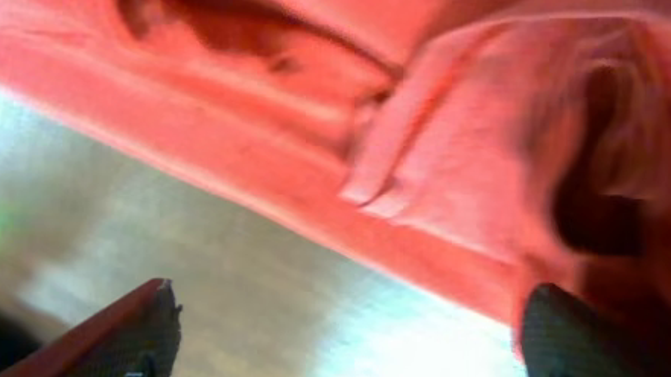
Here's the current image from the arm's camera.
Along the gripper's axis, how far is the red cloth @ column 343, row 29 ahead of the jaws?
52 millimeters.
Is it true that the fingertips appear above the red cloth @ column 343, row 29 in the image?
No.
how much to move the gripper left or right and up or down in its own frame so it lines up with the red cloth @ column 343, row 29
2 millimeters to the left / 41 millimeters up.
